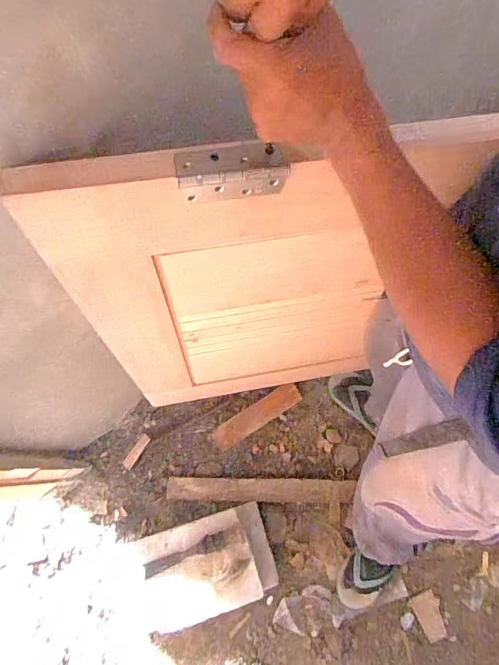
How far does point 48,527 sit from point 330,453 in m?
0.785

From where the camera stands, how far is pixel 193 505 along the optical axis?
105.5 centimetres

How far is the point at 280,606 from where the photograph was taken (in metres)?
0.995

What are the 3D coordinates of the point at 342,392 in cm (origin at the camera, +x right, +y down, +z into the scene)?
(26.7, 17.3, 118.4)

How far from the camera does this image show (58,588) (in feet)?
3.472

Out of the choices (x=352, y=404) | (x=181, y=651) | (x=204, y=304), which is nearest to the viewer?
(x=204, y=304)

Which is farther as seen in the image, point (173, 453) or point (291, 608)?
point (173, 453)

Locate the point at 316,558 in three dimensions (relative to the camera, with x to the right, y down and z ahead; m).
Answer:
(0.170, 0.573, 1.049)

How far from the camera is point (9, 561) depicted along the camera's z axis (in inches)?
42.58

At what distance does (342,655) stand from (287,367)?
2.320 ft

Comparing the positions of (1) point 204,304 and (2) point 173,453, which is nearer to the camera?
(1) point 204,304

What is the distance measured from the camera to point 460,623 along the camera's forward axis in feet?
3.359

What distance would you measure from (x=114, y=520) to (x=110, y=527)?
23mm

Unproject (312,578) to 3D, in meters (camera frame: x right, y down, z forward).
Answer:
(0.156, 0.612, 1.028)

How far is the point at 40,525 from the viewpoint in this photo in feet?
3.633

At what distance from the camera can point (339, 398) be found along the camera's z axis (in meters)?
1.186

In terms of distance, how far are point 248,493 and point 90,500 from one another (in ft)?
1.326

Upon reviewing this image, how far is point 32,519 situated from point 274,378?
75.6 cm

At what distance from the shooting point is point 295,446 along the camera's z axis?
3.767 feet

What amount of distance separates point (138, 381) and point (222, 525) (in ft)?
1.311

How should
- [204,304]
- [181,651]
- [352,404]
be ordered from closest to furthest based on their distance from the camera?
[204,304], [181,651], [352,404]

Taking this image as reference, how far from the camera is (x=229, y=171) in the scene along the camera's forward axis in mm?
379
